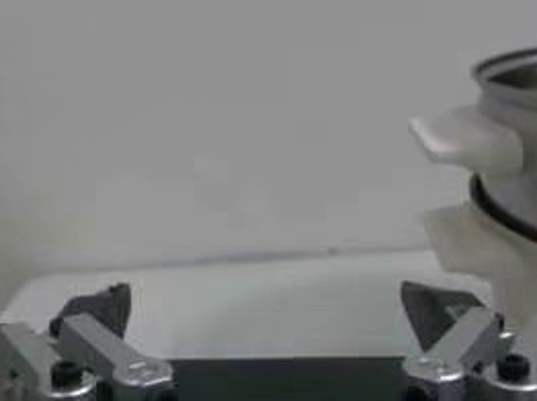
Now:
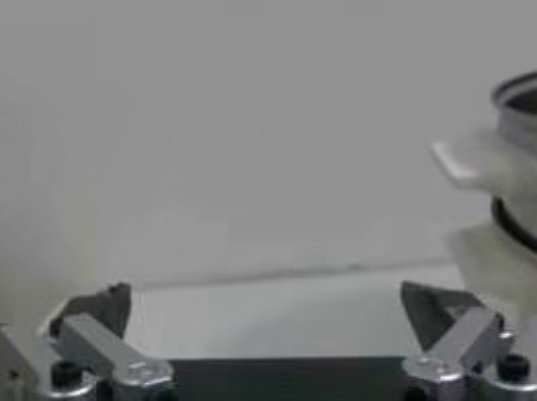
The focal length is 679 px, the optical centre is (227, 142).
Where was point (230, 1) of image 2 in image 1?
out of view
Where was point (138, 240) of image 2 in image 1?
[111, 218]
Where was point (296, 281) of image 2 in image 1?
[271, 263]
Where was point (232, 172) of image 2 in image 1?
[209, 151]
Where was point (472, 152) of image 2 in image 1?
[451, 128]
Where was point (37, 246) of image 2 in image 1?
[8, 222]
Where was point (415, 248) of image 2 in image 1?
[394, 235]
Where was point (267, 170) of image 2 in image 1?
[244, 150]
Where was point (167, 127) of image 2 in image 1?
[143, 103]
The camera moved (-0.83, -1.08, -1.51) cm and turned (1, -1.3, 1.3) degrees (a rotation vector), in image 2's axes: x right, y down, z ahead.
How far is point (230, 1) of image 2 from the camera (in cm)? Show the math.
In image 1: out of view, so can't triangulate
Estimated depth ≈ 68.7 cm
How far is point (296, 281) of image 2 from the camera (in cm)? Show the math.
In image 1: (271, 263)
Lens distortion: small
With the camera's turn undone = (271, 263) rotated by (-1, 1.3, -1.3) degrees = (290, 274)
Parallax in y = 274 - 281 = -7 px, too small to triangulate
Estimated depth ≈ 72.8 cm
